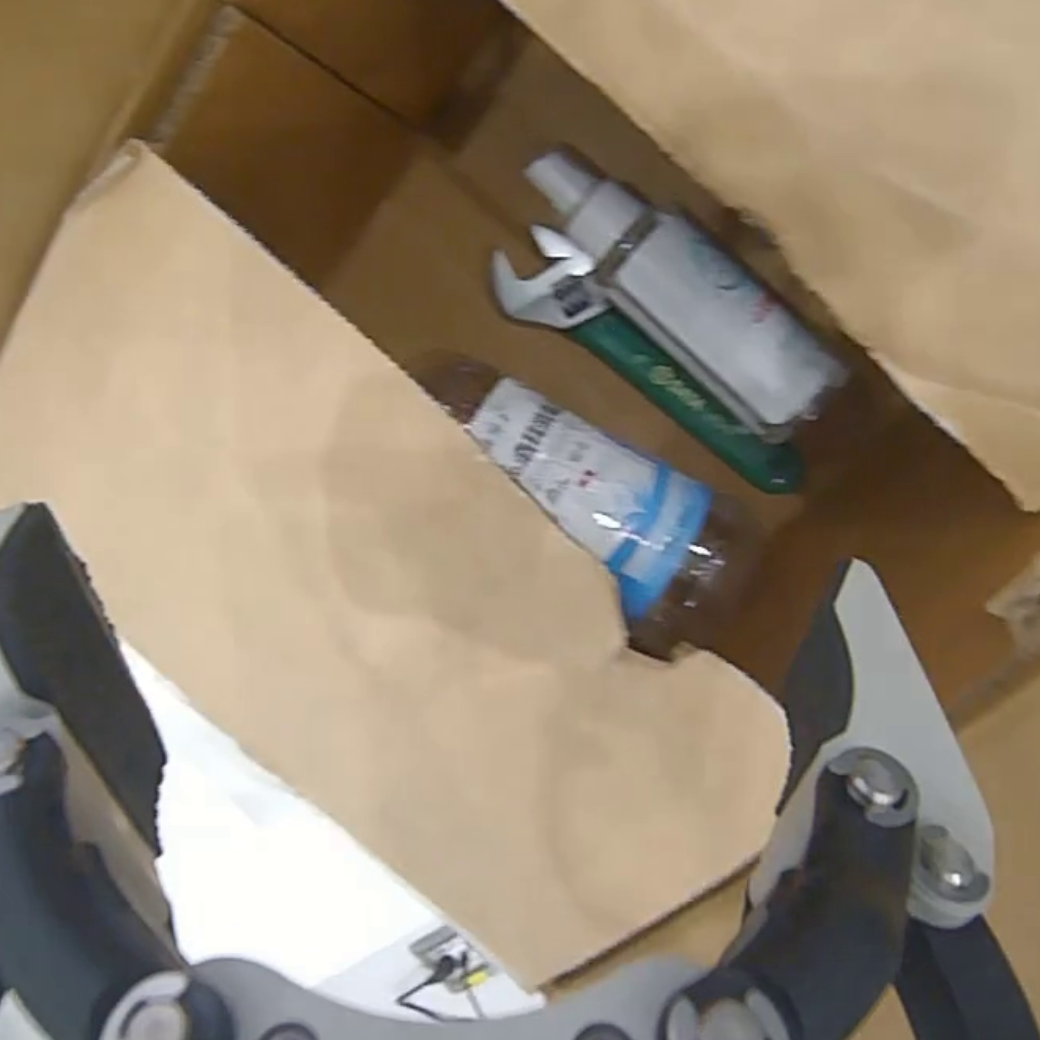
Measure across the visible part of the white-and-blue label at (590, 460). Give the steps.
Physical size ~ 8.6 cm
Opposite edges: (526, 386), (682, 568)
Apparent size = sqrt((682 - 526)**2 + (568 - 386)**2) = 240 px
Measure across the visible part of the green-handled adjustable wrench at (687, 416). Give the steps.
Physical size ~ 12.8 cm
Opposite edges: (538, 276), (769, 493)
Apparent size = sqrt((769 - 538)**2 + (493 - 276)**2) = 317 px
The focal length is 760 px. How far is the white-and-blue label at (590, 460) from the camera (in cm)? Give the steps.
Depth = focal length * physical size / apparent size = 760 * 8.6 / 240 = 27.2 cm
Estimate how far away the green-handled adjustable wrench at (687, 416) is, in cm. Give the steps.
Depth = focal length * physical size / apparent size = 760 * 12.8 / 317 = 30.7 cm
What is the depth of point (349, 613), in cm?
19.5
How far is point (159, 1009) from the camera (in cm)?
5.9
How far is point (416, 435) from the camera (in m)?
0.177
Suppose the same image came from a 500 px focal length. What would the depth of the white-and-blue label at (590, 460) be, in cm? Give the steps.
Depth = focal length * physical size / apparent size = 500 * 8.6 / 240 = 17.9 cm
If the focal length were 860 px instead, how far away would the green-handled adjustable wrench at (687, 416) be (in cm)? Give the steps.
Depth = focal length * physical size / apparent size = 860 * 12.8 / 317 = 34.7 cm
